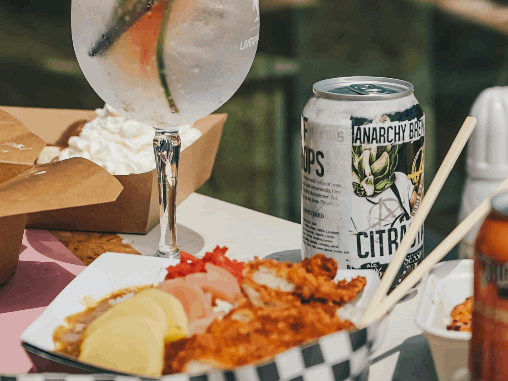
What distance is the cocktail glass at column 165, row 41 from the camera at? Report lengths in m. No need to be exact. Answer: Approximately 0.75 m.
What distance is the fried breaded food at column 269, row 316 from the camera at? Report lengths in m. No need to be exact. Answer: Approximately 0.66 m.
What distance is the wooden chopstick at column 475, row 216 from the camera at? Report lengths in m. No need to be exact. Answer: Approximately 0.65 m.
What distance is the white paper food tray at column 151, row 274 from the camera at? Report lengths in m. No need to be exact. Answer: Approximately 0.75 m.
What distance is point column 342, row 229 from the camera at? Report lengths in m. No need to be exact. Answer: Approximately 0.75 m.
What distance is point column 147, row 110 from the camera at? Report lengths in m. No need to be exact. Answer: Approximately 0.79 m.
